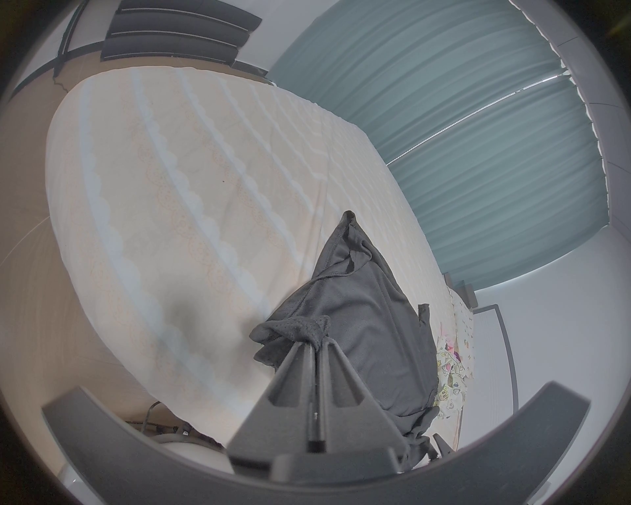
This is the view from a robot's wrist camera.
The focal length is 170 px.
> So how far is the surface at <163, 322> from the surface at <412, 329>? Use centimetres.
47.1 cm
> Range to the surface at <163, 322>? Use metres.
0.092 m
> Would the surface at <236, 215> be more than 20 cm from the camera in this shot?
No
